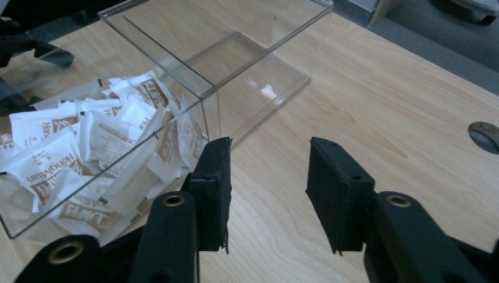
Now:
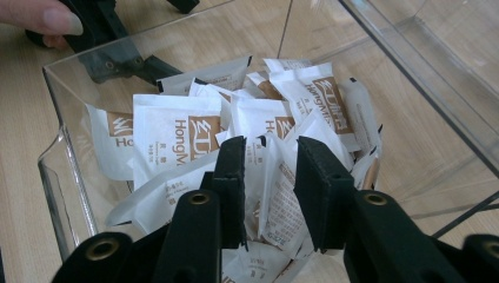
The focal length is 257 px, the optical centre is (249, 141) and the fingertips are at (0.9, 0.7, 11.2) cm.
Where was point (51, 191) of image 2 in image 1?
out of view
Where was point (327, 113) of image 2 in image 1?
[148, 98]
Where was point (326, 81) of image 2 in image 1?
[149, 81]
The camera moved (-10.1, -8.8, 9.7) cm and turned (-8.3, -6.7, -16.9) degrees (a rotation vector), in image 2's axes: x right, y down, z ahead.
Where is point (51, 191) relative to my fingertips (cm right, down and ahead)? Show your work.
Same point in image 1: out of view, so can't triangulate
Depth ≈ 10.1 cm
Right of the camera = (x - centre x) · depth / focal length = (51 - 249) · 10.1 / 257 = -7.8 cm
Down from the camera = (y - centre y) · depth / focal length = (191 - 141) · 10.1 / 257 = 2.0 cm
Offset = (right, down, depth) - fingertips = (-7.8, 2.0, 10.1) - (0.9, 0.7, 11.2) = (-8.7, 1.3, -1.1) cm
Between the fingers? no
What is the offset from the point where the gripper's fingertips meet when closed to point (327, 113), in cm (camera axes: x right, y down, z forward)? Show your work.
Same point in image 1: (148, 98)
Lens distortion: small
With the camera's turn undone = (148, 98) rotated by (8.3, 6.7, 16.9) degrees = (200, 37)
Shift in x = 200 - 327 = -127 px
Pixels from centre = 200 - 249 = -49 px
Depth = (focal length · move right - pixels from centre · move ahead) / shift = (257 · (-10.1) - (-49) · 9.7) / (-127) = (-2595.7 - (-475.3)) / (-127) = -2120.4 / (-127) = 16.7 cm
Right of the camera = (x - centre x) · depth / focal length = (327 - 249) · 16.7 / 257 = 5.1 cm
Down from the camera = (y - centre y) · depth / focal length = (113 - 141) · 16.7 / 257 = -1.8 cm
Offset = (right, down, depth) - fingertips = (5.1, -1.8, 16.7) - (0.9, 0.7, 11.2) = (4.2, -2.5, 5.5) cm
Between the fingers? no
